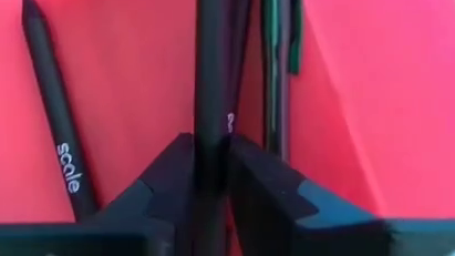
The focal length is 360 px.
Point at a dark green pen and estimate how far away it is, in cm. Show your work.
Position in the image: (277, 26)
Endpoints: (263, 33), (301, 32)
Apparent size = sqrt((301 - 263)^2 + (33 - 32)^2) = 38 px
Real size ≈ 1.3 cm
Depth = focal length * real size / apparent size = 360 * 1.3 / 38 = 12.3 cm
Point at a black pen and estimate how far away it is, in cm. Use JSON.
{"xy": [213, 30], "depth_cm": 10.3}
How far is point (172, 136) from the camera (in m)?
0.133
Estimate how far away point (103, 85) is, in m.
0.140
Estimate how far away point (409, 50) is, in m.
0.123
